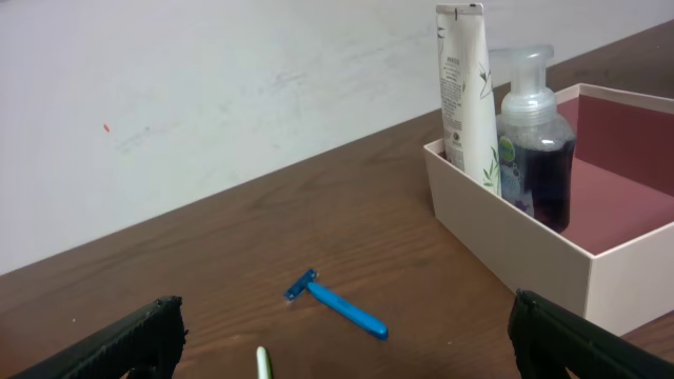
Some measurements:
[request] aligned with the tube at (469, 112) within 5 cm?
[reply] No.
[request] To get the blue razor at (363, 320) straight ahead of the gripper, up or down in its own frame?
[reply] down
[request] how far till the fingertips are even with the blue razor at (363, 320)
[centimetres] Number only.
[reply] 13.7
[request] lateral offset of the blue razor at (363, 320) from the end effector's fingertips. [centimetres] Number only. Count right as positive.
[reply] +2.1
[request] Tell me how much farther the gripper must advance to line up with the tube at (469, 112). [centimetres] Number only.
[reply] 22.0
